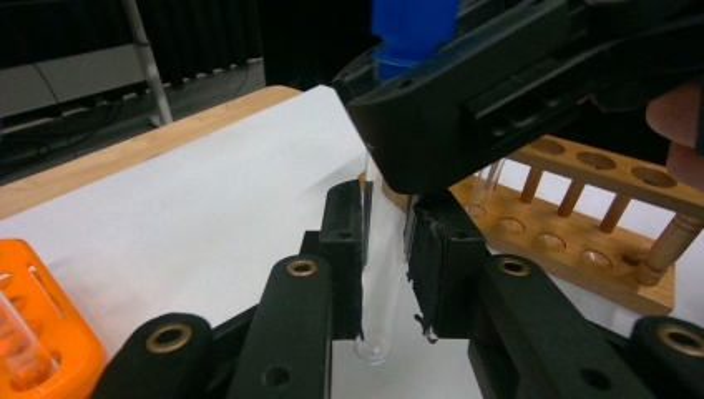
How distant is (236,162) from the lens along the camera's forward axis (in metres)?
0.371

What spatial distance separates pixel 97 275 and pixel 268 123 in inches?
9.83

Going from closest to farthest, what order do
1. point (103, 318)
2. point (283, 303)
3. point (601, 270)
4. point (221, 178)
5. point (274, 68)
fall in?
point (283, 303) < point (103, 318) < point (601, 270) < point (221, 178) < point (274, 68)

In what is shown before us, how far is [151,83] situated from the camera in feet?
5.050

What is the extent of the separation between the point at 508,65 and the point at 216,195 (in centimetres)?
30.4

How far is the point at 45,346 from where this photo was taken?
0.158 m

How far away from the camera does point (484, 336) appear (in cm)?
7.2

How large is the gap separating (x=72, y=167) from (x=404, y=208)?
446 millimetres

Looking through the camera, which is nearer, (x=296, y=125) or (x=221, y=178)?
(x=221, y=178)

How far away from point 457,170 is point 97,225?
31.9 cm

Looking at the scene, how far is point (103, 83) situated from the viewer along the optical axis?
1.470 metres

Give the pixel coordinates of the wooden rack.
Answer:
(581,206)

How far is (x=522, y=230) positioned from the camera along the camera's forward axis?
280 mm

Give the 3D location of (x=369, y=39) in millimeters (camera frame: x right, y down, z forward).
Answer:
(55, -511, 1142)

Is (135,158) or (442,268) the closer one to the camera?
(442,268)

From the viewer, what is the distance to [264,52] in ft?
4.626

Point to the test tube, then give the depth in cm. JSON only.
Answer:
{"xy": [374, 344], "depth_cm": 10.3}

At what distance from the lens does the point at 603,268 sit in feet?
0.822

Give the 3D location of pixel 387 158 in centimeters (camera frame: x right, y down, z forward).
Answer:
(0.7, -0.8, 6.8)
